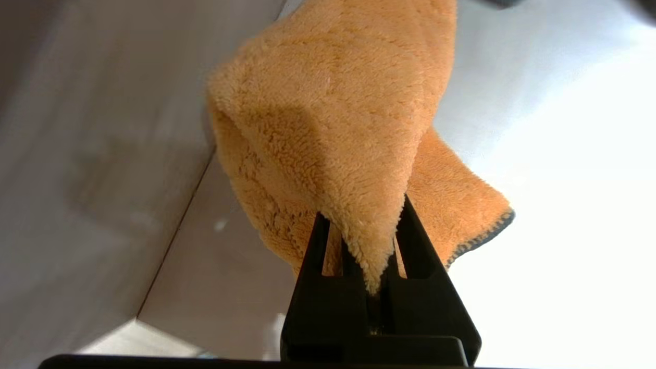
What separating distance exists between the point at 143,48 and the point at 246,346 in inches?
7.89

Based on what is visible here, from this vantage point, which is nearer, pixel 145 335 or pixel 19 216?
pixel 19 216

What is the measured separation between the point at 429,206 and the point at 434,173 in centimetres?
1.5

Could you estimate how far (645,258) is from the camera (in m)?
0.251

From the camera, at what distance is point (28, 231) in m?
0.124

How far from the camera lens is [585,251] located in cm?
25.0

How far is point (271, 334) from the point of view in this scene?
24.4cm

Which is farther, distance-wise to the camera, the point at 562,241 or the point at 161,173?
the point at 562,241

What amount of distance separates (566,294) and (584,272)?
22 millimetres

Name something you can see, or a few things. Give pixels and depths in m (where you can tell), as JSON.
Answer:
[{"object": "cloth", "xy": [335, 127]}, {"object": "tabletop", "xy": [559, 205], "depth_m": 0.253}]

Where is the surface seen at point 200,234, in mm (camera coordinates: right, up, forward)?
(-93, -37, 247)

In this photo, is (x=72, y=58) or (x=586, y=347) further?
(x=586, y=347)

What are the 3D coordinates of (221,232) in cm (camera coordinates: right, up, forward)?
(-7.7, -3.5, 24.7)

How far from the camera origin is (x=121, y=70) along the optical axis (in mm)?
139

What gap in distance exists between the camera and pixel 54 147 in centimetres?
12.1

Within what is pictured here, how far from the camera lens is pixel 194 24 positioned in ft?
0.569

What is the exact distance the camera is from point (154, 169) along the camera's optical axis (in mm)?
191

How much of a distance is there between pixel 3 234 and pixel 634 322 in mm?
374
